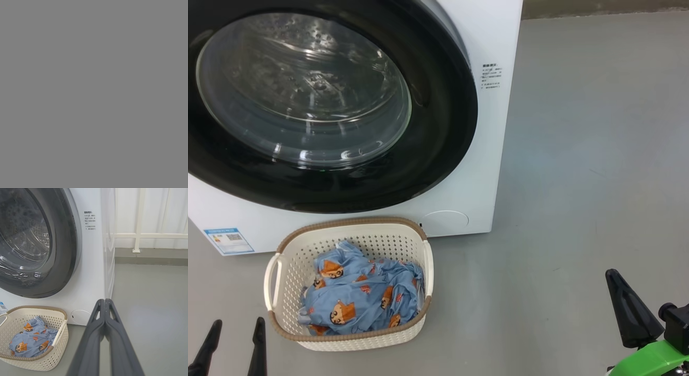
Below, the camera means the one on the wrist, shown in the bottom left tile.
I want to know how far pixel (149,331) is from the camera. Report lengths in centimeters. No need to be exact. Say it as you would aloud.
Fifty-seven centimetres
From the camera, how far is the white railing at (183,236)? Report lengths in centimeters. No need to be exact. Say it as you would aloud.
One hundred three centimetres
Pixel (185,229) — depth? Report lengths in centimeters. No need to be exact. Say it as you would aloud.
One hundred centimetres
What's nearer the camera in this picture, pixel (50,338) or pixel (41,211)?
Pixel (41,211)
